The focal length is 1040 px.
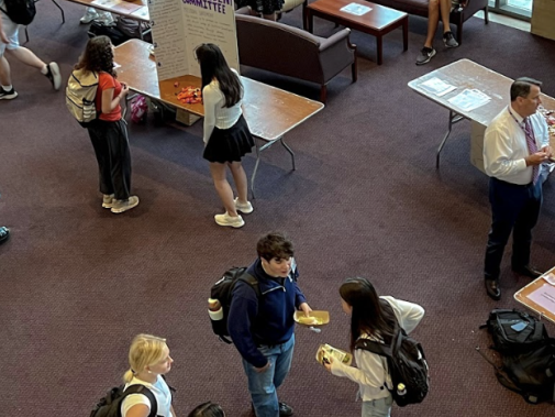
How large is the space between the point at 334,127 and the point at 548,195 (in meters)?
2.15

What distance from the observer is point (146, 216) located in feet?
28.1

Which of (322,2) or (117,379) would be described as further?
(322,2)

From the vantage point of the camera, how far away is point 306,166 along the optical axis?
9.06 meters

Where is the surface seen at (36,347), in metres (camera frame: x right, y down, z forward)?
(-1.67, 0.96, 7.30)

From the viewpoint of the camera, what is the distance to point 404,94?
33.0 feet

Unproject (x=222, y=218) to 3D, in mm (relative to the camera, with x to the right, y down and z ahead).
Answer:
(-439, 79, 8373)

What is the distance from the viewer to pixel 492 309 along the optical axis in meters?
7.31

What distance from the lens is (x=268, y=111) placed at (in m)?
8.73

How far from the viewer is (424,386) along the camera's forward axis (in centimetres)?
516

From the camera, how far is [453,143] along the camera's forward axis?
9.20m

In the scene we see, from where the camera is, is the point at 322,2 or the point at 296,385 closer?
the point at 296,385

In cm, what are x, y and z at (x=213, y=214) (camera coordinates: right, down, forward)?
(-52, 4, 856)

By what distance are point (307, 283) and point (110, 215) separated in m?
1.91

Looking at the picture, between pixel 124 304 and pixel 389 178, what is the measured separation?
2.56 m

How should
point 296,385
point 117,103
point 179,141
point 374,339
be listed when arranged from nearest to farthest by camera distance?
1. point 374,339
2. point 296,385
3. point 117,103
4. point 179,141

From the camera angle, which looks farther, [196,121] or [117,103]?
[196,121]

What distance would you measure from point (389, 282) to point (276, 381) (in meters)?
1.74

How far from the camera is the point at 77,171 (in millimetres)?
9267

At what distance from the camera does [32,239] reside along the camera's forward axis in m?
8.38

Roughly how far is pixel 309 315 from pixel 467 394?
153 centimetres

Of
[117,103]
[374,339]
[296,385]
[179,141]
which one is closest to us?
[374,339]

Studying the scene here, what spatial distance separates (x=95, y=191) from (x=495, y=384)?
3.94 m
